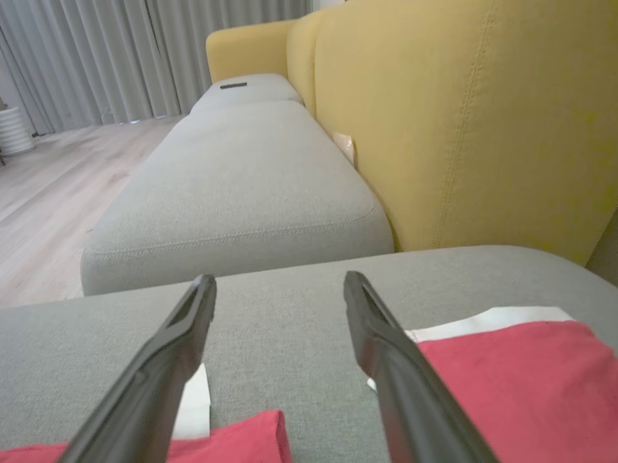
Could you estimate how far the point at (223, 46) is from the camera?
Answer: I'd say 243.3 cm.
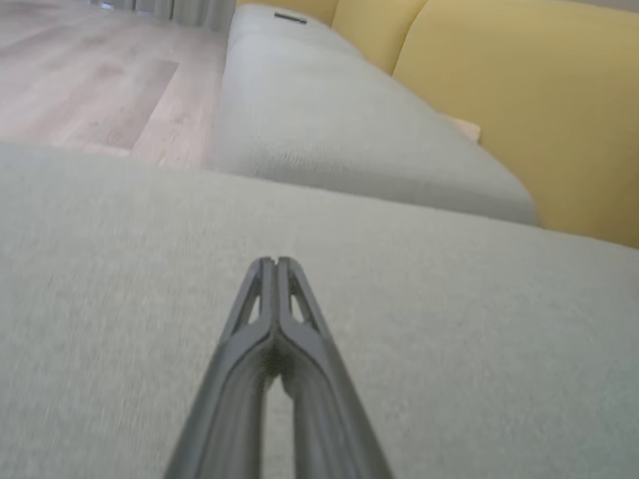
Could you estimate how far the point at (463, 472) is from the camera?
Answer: I'd say 21.6 cm.
